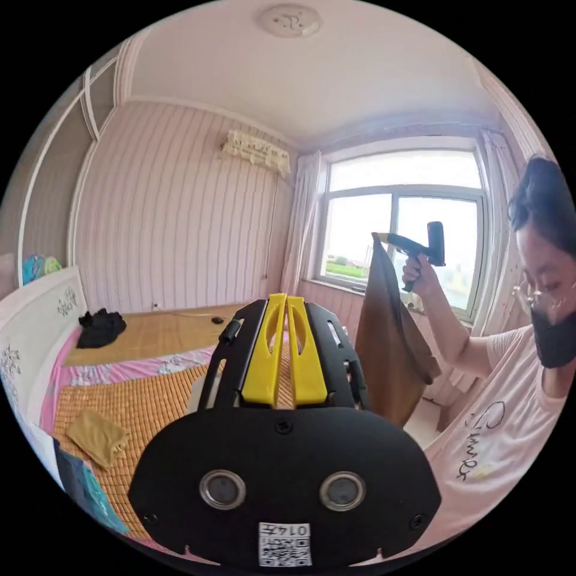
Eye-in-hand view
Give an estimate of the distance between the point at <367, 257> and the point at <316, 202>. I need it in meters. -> 1.28 meters
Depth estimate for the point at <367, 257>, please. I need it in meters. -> 2.21 meters
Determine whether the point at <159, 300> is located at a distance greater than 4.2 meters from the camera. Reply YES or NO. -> NO
